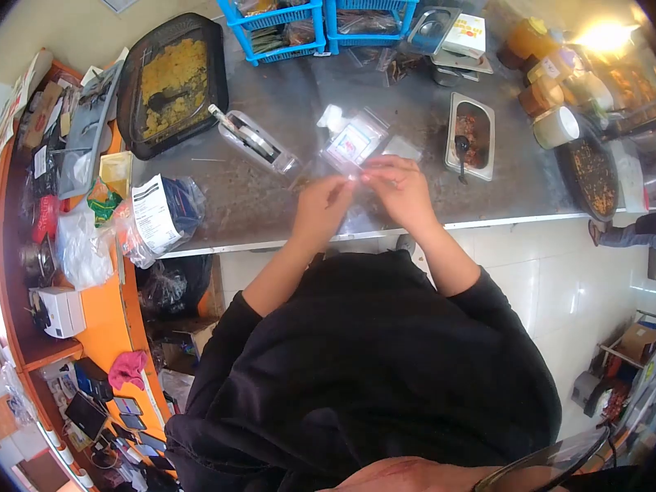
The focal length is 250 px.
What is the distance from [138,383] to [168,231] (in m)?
0.587

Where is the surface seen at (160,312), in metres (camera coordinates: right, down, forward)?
(-0.877, 0.354, 1.085)

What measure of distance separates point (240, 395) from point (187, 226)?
0.394 m

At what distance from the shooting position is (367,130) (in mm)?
499

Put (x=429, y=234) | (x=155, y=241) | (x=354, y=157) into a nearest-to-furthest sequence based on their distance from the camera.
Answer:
(x=429, y=234) < (x=155, y=241) < (x=354, y=157)

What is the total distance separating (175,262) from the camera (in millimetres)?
1106

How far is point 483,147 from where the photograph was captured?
0.470m

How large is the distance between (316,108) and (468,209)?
0.419 metres

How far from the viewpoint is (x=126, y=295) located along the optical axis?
587 millimetres

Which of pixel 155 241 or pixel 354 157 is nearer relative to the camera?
pixel 155 241

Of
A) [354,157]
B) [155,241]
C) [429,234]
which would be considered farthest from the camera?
[354,157]

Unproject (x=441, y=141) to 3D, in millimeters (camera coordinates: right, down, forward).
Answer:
(263, -238, 506)

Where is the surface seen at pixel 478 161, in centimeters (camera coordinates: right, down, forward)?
(33.5, -18.7, 46.9)

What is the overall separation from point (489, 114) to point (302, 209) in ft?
1.468

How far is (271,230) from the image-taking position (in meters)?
0.539

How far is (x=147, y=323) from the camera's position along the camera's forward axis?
102.5 centimetres

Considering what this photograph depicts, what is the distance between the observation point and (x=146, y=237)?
15.71 inches

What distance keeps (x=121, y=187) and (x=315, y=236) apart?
590mm

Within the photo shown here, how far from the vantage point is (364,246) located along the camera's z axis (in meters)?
1.349

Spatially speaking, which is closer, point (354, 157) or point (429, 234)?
point (429, 234)

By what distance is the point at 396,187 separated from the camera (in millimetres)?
330

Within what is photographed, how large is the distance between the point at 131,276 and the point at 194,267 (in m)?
0.590

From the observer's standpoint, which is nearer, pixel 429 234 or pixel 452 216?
pixel 429 234
